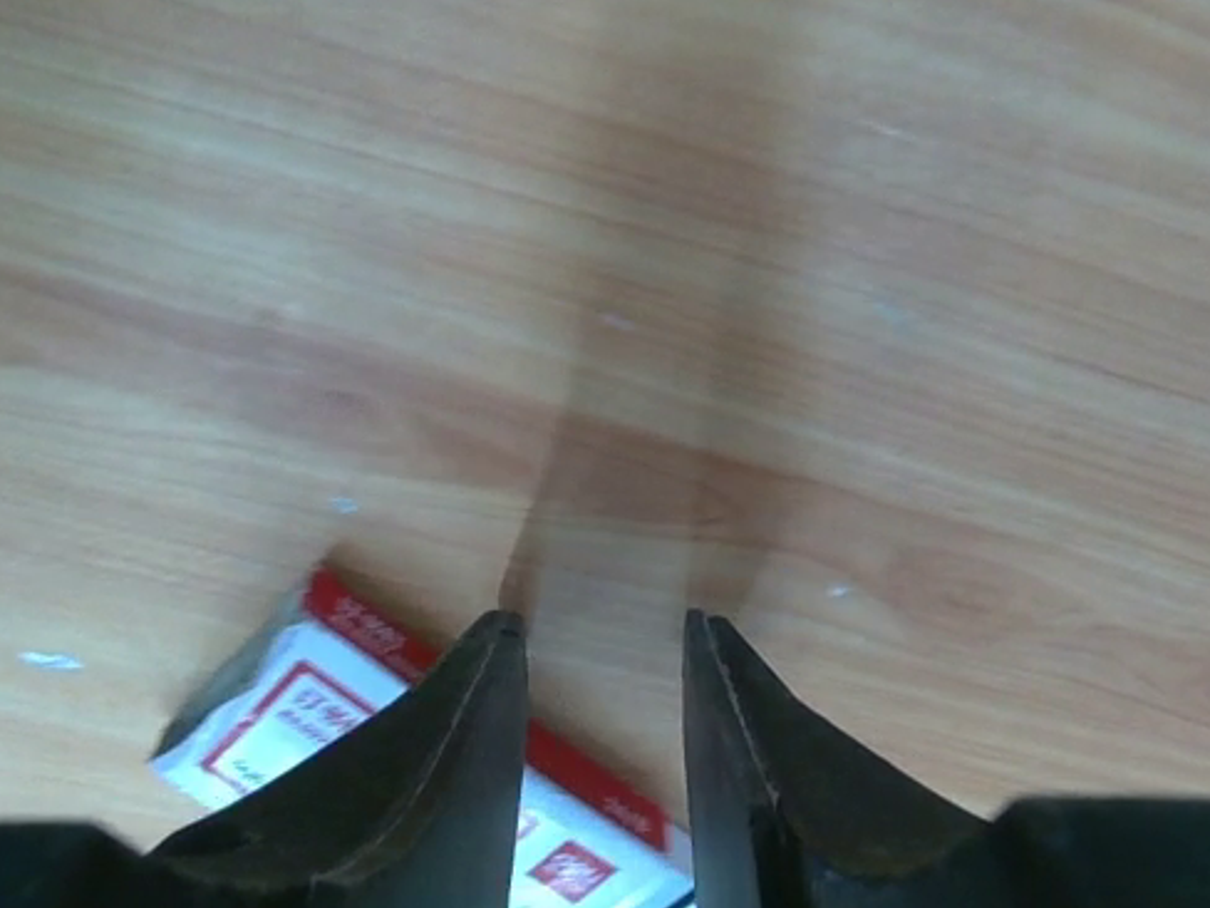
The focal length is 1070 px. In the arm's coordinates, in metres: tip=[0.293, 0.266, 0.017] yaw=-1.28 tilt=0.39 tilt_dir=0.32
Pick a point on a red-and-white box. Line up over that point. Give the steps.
Red-and-white box: at (603, 859)
Where the gripper would land: (563, 625)
Offset right in the image ≈ 0.006 m
Offset up in the image ≈ -0.036 m
Image right, in the arm's axes = (cos(yaw), sin(yaw)) = (cos(-1.28), sin(-1.28)) = (0.287, -0.958)
Image up, in the arm's axes = (-sin(yaw), cos(yaw)) = (0.958, 0.287)
Move = offset right × image right + offset up × image up = 0.006 × (0.287, -0.958) + (-0.036) × (0.958, 0.287) = (-0.033, -0.016) m
Goal = tip + move = (0.293, 0.266) + (-0.033, -0.016) = (0.260, 0.250) m
Length of the move = √((-0.033)² + (-0.016)²) = 0.037 m
Lined up before moving (within 0.02 m)? 0.037 ≥ 0.02, so no
